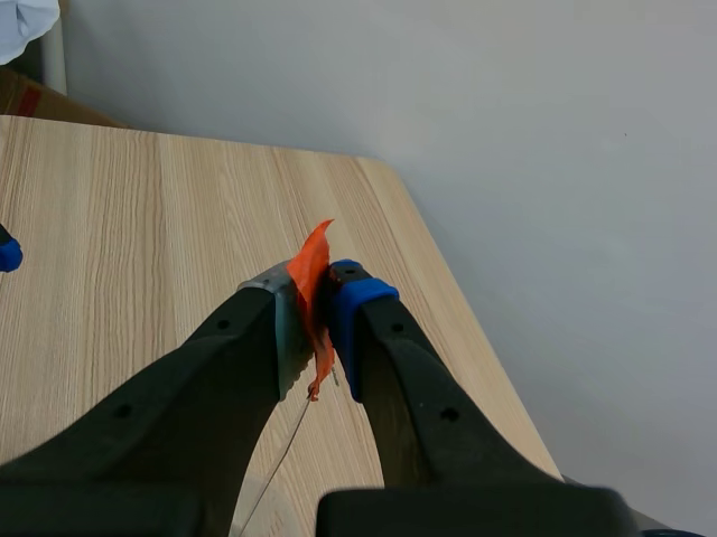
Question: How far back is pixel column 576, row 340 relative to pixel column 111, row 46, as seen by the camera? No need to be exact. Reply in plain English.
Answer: Looks like 6 inches.

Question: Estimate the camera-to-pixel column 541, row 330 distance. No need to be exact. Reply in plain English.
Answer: Roughly 38 inches from the viewpoint.

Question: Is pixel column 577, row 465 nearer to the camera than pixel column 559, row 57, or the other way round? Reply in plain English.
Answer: The closer one is pixel column 559, row 57.

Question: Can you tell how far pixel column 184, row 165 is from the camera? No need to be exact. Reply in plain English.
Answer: Estimated at 24 inches.

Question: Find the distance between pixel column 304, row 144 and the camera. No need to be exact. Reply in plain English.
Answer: The camera is 32 inches from pixel column 304, row 144.

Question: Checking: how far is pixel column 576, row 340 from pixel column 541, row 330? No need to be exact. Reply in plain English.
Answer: It comes to 3 inches.

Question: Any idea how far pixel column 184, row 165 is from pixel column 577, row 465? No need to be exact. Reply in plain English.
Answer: Estimated: 52 inches.

